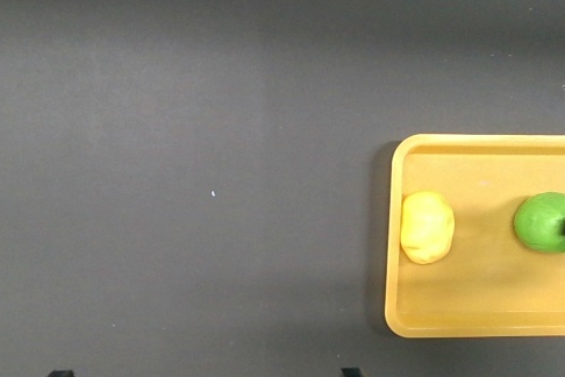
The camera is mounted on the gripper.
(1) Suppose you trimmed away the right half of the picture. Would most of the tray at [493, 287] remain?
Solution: no
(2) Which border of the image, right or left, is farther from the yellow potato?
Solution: left
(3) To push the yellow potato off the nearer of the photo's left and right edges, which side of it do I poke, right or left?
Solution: left
